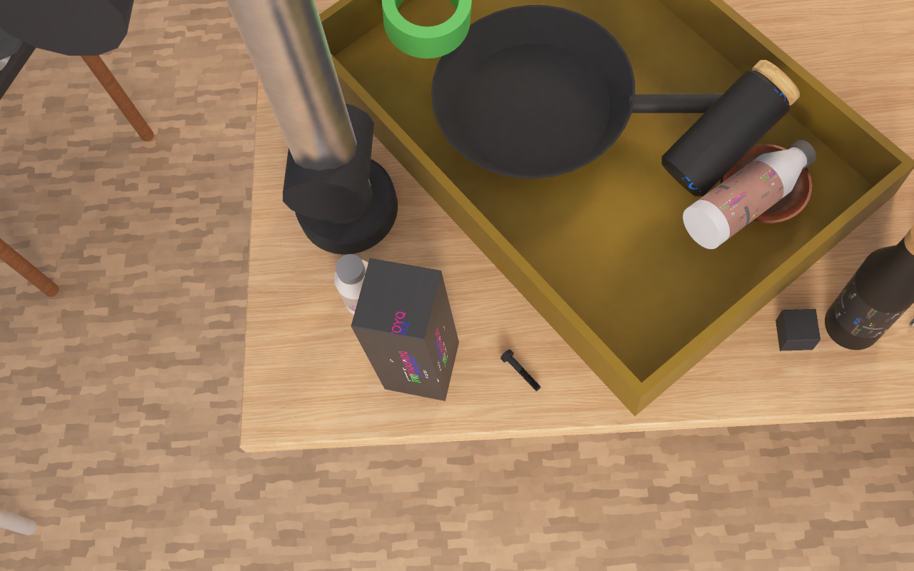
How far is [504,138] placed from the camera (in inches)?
47.09

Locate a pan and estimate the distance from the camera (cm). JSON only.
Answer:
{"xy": [541, 93], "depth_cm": 121.6}

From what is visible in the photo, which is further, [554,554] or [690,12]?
[554,554]

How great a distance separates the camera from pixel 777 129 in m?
1.18

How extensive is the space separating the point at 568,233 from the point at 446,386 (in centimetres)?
23.1

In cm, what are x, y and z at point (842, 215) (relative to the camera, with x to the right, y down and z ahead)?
(40.7, -7.4, 105.0)

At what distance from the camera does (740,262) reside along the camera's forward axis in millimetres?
1117

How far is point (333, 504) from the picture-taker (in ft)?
5.83

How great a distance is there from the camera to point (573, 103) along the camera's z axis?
3.960 feet

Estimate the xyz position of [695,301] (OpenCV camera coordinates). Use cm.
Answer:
(26.4, 1.8, 110.3)

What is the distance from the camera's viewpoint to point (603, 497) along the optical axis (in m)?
1.74

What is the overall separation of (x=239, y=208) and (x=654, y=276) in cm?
112.8

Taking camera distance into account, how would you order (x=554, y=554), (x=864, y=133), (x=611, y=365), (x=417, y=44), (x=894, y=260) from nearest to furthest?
(x=894, y=260) → (x=611, y=365) → (x=864, y=133) → (x=417, y=44) → (x=554, y=554)

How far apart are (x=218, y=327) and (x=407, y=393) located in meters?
0.93

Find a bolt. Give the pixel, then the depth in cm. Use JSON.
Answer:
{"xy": [519, 369], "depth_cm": 108.2}

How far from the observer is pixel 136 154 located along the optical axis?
2.09 m

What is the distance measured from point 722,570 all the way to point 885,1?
3.121 feet

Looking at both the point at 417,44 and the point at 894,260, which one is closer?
the point at 894,260

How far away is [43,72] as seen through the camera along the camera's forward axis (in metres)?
2.19
